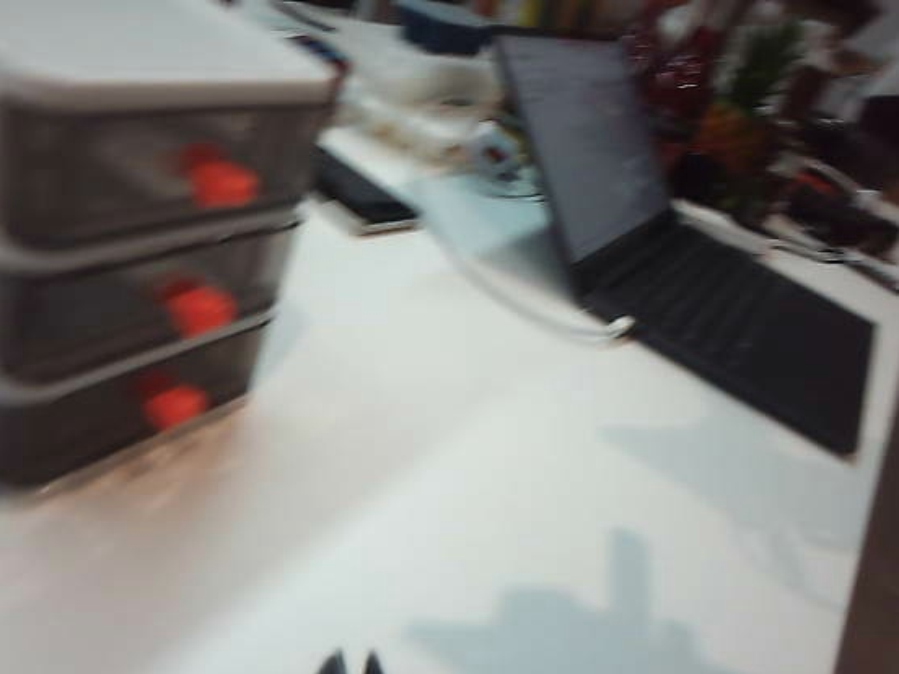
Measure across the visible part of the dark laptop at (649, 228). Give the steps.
True span ≈ 38.3 cm
Edge pixels: (500, 63), (850, 451)
Span in the image = √((850 − 500)² + (451 − 63)²) = 523 px
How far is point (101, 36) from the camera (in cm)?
24.4
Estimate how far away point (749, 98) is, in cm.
87.6
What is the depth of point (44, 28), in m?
0.234
